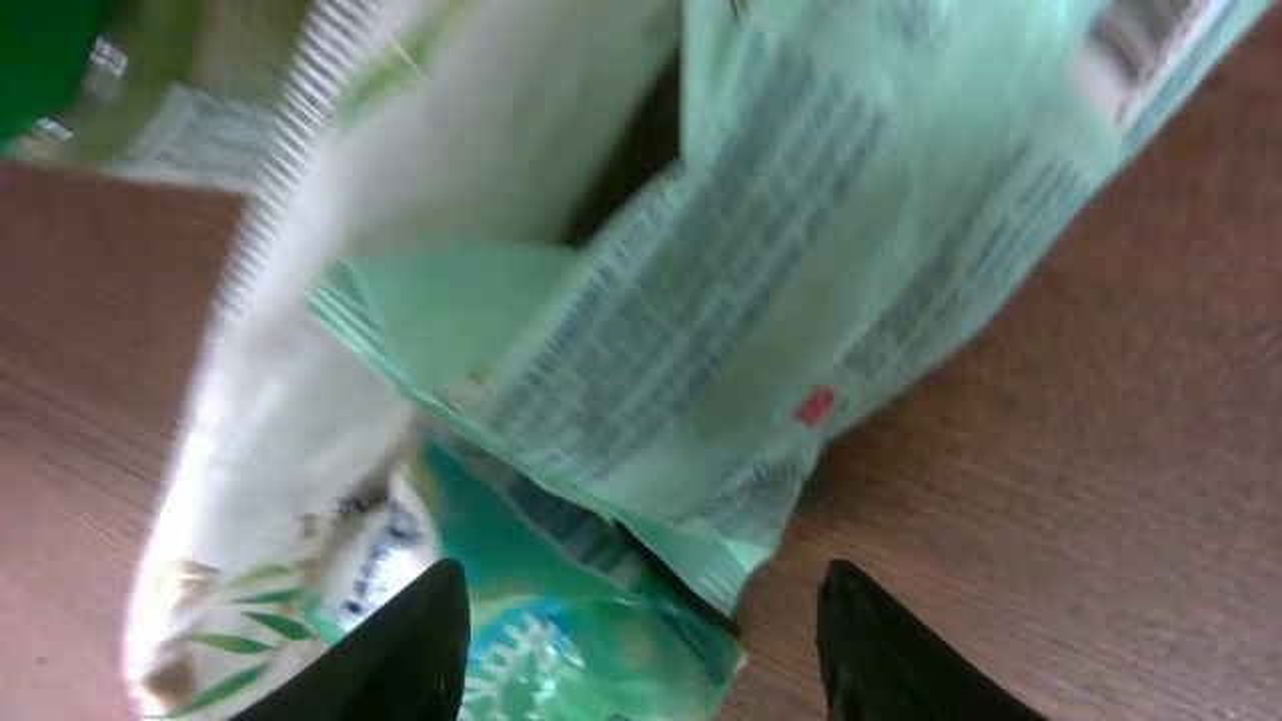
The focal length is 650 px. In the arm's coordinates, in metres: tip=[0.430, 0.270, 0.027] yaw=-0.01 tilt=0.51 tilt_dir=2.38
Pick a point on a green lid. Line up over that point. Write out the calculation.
Green lid: at (33, 37)
Spot straight below the gripper: (671, 556)
Gap right in the picture ≈ -0.066 m
Gap up in the picture ≈ 0.074 m
Picture right, in the arm's axes = (cos(yaw), sin(yaw)) = (cos(-0.01), sin(-0.01)) = (1.000, -0.010)
Picture up, in the arm's axes = (-sin(yaw), cos(yaw)) = (0.010, 1.000)
Move = gap right * picture right + gap up * picture up = -0.066 * (1.000, -0.010) + 0.074 * (0.010, 1.000) = (-0.065, 0.075) m
New position = tip + move = (0.430, 0.270) + (-0.065, 0.075) = (0.365, 0.345) m
Length of the move = sqrt((-0.065)^2 + 0.075^2) = 0.099 m
Already lined up (within 0.02 m)? 0.099 >= 0.02, so no
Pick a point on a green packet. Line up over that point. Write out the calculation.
Green packet: at (910, 129)
Spot straight below the gripper: (671, 556)
Gap right in the picture ≈ 0.034 m
Gap up in the picture ≈ 0.059 m
Picture right, in the arm's axes = (cos(yaw), sin(yaw)) = (cos(-0.01), sin(-0.01)) = (1.000, -0.010)
Picture up, in the arm's axes = (-sin(yaw), cos(yaw)) = (0.010, 1.000)
Move = gap right * picture right + gap up * picture up = 0.034 * (1.000, -0.010) + 0.059 * (0.010, 1.000) = (0.035, 0.059) m
New position = tip + move = (0.430, 0.270) + (0.035, 0.059) = (0.465, 0.329) m
Length of the move = sqrt(0.035^2 + 0.059^2) = 0.069 m
Already lined up (within 0.02 m)? 0.069 >= 0.02, so no
